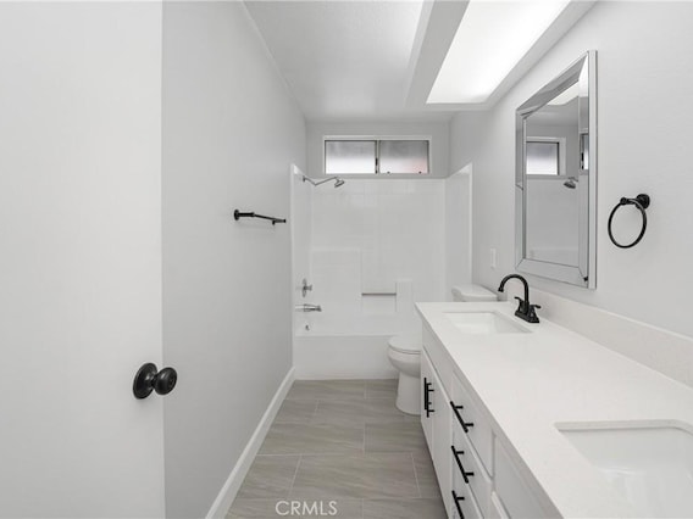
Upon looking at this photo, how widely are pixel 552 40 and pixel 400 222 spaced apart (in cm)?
242

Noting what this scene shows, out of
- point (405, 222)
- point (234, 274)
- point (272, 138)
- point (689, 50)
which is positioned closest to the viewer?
point (689, 50)

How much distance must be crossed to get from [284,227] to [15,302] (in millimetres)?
2362

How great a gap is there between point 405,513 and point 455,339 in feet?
3.07

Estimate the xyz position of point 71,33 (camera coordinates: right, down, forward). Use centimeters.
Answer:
(-41, -34, 53)

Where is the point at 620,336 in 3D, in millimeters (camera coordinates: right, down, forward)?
(950, 268, 1136)

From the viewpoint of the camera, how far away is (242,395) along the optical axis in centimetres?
188

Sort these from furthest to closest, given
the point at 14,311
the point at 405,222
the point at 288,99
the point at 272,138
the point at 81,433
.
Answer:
the point at 405,222 → the point at 288,99 → the point at 272,138 → the point at 81,433 → the point at 14,311

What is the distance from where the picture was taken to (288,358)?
2926mm

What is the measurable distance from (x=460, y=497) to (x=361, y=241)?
2868 millimetres

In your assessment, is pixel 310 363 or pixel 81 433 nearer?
pixel 81 433

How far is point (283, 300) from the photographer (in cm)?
277

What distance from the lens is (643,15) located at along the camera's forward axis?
106 centimetres

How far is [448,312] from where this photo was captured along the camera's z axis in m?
1.83

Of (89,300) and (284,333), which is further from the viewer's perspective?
(284,333)

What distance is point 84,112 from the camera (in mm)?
552

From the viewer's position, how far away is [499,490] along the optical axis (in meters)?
0.81

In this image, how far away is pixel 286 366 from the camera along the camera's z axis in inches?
112

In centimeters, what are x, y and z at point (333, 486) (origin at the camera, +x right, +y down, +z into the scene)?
(-6, 118, 178)

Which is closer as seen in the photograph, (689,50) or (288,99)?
(689,50)

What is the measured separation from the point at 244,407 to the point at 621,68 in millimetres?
2266

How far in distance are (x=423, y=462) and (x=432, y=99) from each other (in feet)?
7.21

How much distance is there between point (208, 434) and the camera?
1495mm
